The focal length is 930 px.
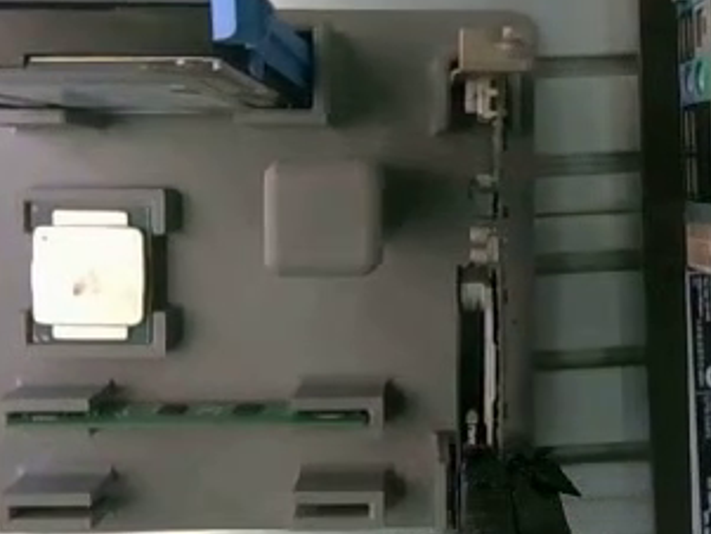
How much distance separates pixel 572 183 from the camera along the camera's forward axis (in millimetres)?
372

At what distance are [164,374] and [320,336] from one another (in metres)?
0.064

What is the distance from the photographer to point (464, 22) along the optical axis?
1.193 ft

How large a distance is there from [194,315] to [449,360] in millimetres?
104

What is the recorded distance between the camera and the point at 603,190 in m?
0.371

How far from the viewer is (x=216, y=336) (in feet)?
1.259

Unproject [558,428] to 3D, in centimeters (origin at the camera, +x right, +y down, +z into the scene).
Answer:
(8.4, 6.7, 38.2)

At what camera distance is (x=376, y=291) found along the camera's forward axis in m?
0.378

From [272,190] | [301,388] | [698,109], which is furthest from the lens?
[301,388]

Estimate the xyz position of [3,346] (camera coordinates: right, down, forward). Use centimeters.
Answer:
(-13.8, 3.1, 38.9)

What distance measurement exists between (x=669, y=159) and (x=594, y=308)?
2.71 inches

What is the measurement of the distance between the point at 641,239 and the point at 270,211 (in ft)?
0.634

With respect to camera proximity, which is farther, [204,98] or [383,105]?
[383,105]

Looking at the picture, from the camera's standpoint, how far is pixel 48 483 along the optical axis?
0.381 meters

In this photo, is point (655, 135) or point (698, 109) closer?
point (698, 109)

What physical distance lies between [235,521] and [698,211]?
22.0 centimetres

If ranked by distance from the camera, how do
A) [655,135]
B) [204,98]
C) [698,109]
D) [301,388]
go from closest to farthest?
[204,98]
[698,109]
[655,135]
[301,388]

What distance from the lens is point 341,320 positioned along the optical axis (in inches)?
14.95

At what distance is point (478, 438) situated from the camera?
0.997 ft

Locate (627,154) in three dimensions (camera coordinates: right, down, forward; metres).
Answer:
(0.111, -0.046, 0.368)

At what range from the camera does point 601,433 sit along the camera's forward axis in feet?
1.249

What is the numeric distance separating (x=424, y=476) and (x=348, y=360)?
0.056 m
